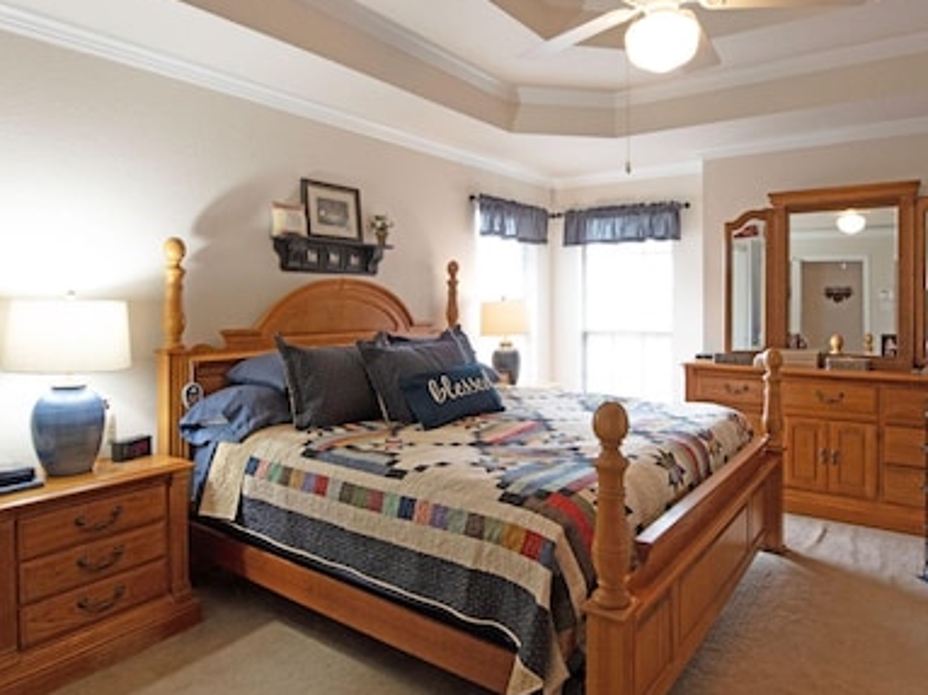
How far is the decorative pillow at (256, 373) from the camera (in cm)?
299.7
